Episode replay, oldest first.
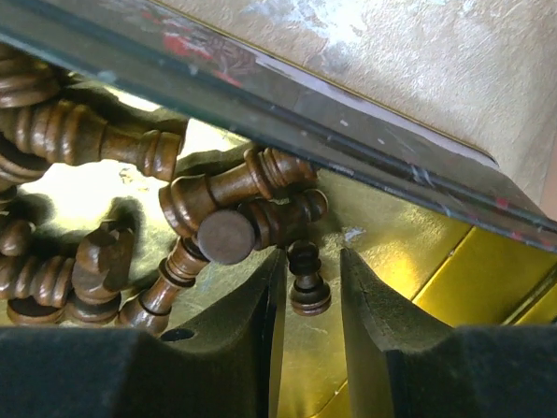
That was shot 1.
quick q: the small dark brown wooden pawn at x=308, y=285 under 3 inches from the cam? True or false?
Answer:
false
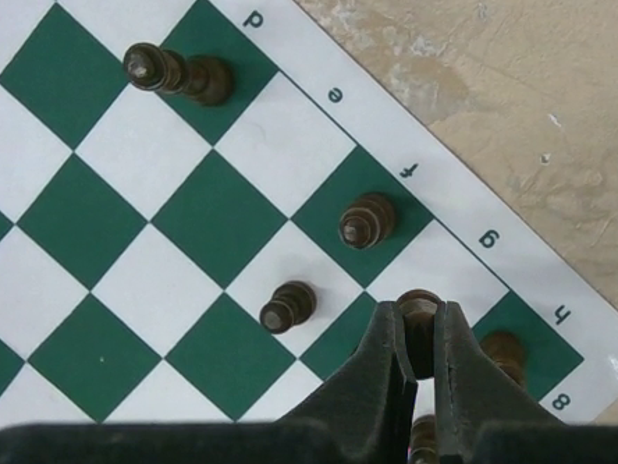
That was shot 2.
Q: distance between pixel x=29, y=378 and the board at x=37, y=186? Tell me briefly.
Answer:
Around 2.9 inches, point to point.
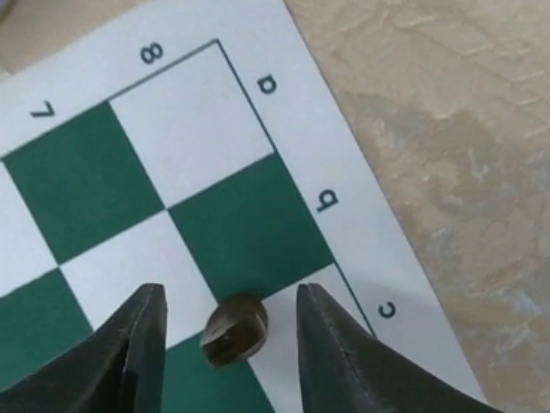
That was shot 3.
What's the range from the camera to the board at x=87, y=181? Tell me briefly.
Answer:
About 7.5 inches from the camera.
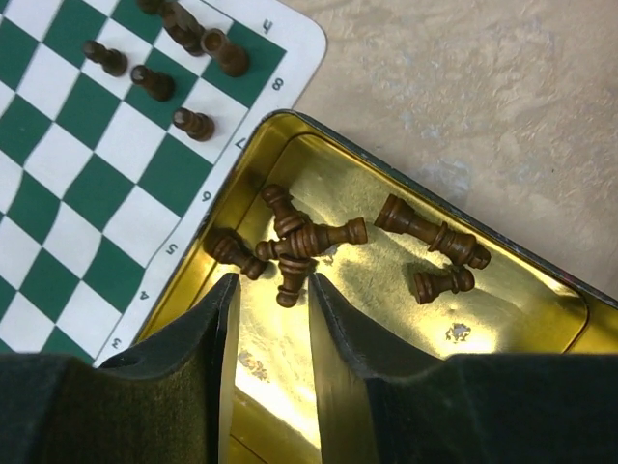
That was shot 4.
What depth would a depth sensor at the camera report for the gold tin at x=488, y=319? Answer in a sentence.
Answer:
It's 8.3 inches away.
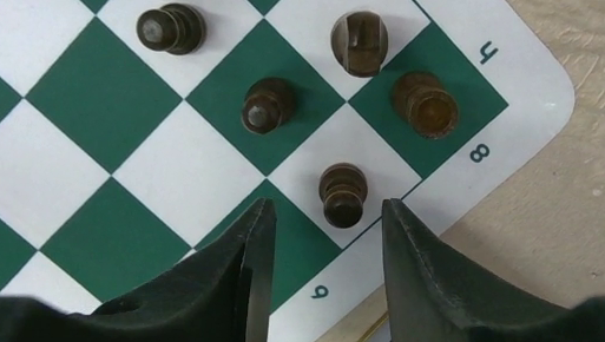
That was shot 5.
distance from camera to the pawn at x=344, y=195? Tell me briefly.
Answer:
6.0 inches or so.
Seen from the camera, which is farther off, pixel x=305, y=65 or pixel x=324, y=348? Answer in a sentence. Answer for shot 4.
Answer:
Pixel x=305, y=65 is deeper.
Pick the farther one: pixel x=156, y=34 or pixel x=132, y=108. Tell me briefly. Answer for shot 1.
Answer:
Probably pixel x=132, y=108.
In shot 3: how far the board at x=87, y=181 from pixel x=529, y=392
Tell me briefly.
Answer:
About 5.7 inches apart.
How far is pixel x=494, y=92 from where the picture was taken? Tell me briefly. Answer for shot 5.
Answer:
Maybe 6.3 inches.
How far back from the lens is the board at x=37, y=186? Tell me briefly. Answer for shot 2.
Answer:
Roughly 9.7 inches.
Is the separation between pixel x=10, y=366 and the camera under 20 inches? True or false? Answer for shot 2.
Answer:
true
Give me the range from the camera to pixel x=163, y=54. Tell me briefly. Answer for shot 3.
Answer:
Approximately 7.5 inches.
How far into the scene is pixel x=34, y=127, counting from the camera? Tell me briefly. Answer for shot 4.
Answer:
Depth: 10.3 inches.
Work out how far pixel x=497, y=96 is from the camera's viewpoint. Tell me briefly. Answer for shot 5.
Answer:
Looks like 6.3 inches.
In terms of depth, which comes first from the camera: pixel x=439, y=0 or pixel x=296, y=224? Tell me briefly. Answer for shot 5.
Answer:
Going with pixel x=439, y=0.
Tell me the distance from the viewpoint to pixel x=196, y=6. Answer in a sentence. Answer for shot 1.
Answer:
It's roughly 4.3 inches from the lens.
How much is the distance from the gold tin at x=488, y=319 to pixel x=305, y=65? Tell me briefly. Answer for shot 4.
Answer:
Roughly 6.3 inches.
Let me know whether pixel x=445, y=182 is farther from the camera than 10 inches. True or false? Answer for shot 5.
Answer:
false
